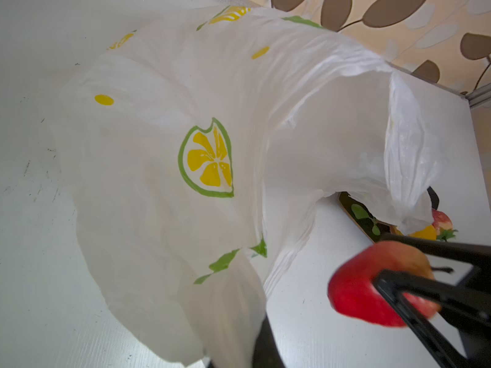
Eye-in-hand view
Is the red peach at pixel (355,287) at a distance of less than 200mm from the tips of the gripper fingers?
a: No b: Yes
Answer: b
